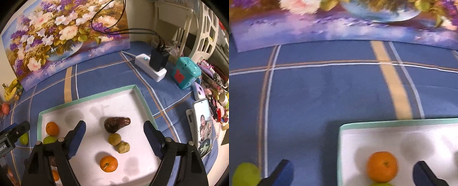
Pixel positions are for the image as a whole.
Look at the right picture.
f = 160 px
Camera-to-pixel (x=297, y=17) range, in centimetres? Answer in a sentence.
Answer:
I'd estimate 27.8cm.
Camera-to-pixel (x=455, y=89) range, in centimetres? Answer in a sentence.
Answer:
I'd estimate 28.1cm.
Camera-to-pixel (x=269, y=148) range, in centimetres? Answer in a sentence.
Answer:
I'd estimate 19.3cm.
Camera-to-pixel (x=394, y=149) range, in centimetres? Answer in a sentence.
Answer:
I'd estimate 20.3cm.
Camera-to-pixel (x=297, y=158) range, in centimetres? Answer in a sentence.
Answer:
I'd estimate 18.9cm.
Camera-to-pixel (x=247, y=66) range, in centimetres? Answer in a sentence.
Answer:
I'd estimate 27.3cm.
